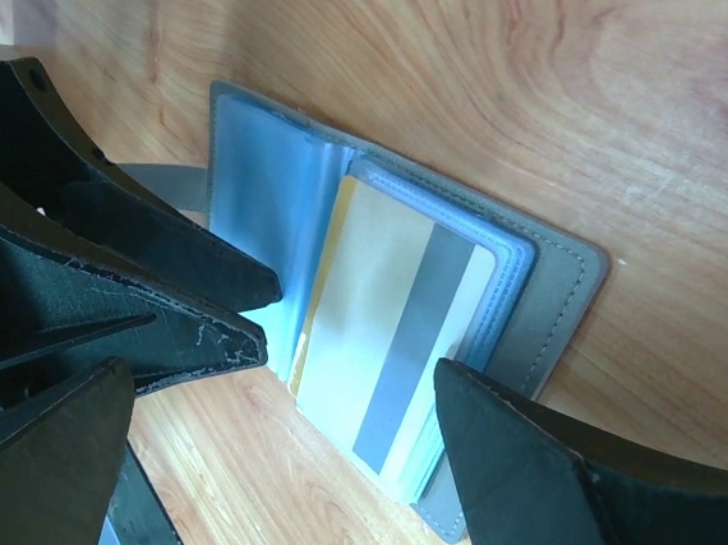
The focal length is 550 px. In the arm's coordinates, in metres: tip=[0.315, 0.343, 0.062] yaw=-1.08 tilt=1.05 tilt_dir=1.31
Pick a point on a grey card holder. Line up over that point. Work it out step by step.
Grey card holder: pixel (282, 156)
Where the gripper would land: (370, 341)
Offset right in the image: about -0.043 m
Offset up in the image: about 0.057 m
Image right, in the arm's axes = (cos(yaw), sin(yaw)) = (cos(-1.08), sin(-1.08)) = (0.471, -0.882)
Image up, in the arm's axes = (-sin(yaw), cos(yaw)) = (0.882, 0.471)
Move = offset right * image right + offset up * image up = -0.043 * (0.471, -0.882) + 0.057 * (0.882, 0.471) = (0.030, 0.065) m
New position = tip + move = (0.315, 0.343) + (0.030, 0.065) = (0.345, 0.408) m
Length of the move = sqrt(0.030^2 + 0.065^2) = 0.072 m
Lined up before the move (within 0.02 m)? 0.072 >= 0.02, so no
